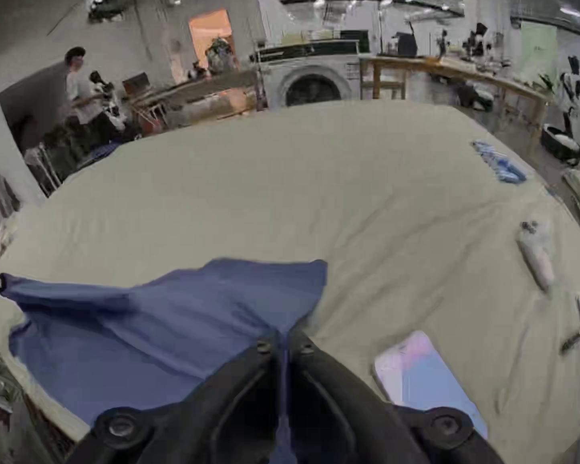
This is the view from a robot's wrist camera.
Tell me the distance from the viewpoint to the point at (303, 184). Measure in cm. 43.7 centimetres
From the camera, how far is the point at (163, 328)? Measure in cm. 21.4 centimetres
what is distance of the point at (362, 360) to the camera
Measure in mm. 206 millimetres
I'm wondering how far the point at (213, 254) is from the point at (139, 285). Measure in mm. 137 millimetres
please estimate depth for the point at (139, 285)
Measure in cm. 30.8 centimetres
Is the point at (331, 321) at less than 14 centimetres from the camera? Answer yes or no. no
